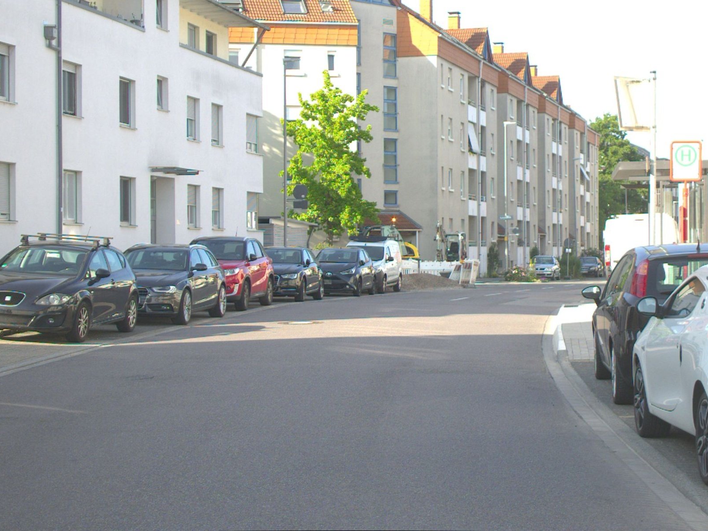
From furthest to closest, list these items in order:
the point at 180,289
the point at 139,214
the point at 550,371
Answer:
1. the point at 139,214
2. the point at 180,289
3. the point at 550,371

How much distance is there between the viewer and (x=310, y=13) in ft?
251

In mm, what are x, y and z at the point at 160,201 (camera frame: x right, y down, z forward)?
(-5598, -1852, 43932)

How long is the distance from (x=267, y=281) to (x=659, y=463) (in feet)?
78.2

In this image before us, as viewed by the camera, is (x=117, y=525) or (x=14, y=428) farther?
(x=14, y=428)

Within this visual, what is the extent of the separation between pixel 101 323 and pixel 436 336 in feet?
16.7

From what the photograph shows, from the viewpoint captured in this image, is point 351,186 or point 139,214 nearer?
point 139,214

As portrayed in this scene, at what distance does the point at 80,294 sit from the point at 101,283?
0.64 meters

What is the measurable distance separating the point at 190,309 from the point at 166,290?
0.64m

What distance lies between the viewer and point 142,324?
24.9 m

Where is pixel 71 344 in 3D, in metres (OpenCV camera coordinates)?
(-4.01, 1.11, 21.50)

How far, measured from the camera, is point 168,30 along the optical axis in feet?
146

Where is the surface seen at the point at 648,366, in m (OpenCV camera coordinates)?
(2.31, 0.79, 11.92)

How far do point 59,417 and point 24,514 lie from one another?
452 centimetres

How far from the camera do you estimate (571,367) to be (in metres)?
18.3

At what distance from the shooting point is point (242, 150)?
169 ft

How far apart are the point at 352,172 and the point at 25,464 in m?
63.7

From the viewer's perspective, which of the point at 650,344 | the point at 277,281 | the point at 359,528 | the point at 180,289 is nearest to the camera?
the point at 359,528

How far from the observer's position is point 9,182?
34.9 m

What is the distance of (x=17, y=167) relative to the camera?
35274mm

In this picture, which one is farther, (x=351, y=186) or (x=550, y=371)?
(x=351, y=186)

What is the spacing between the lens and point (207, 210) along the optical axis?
48289mm

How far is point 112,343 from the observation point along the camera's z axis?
72.0 ft
